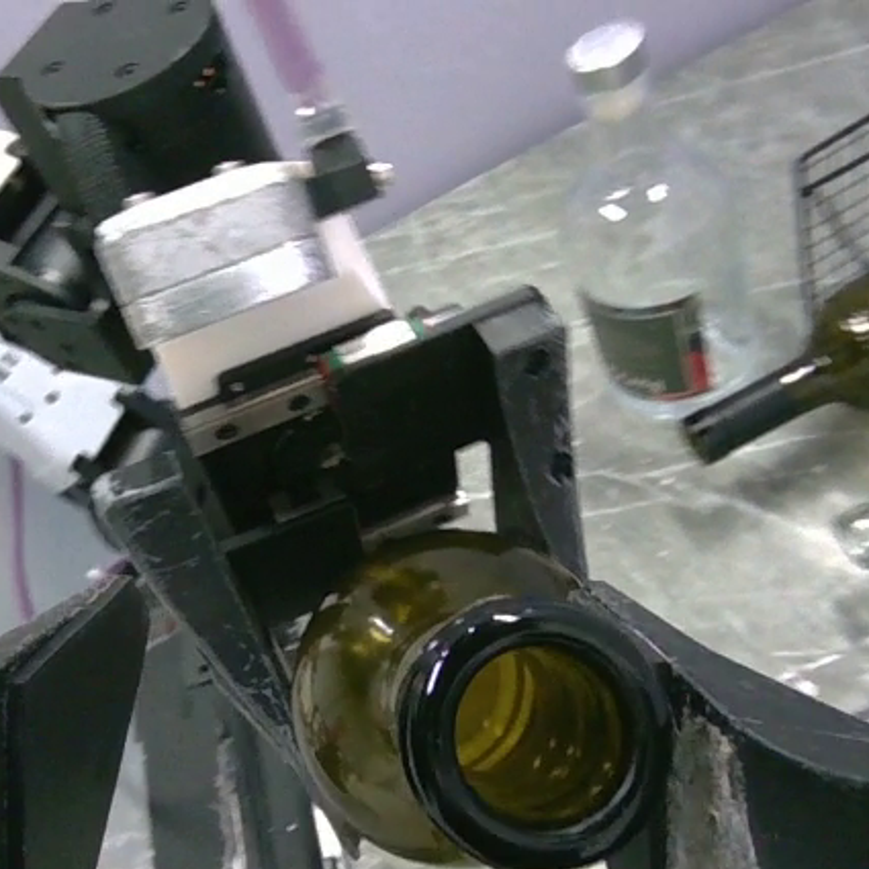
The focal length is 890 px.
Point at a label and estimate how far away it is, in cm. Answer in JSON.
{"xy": [647, 336], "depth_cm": 48.0}
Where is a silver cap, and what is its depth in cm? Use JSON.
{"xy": [606, 56], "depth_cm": 38.9}
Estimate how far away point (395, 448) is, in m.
0.25
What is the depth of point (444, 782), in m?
0.09
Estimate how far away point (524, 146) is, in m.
0.78
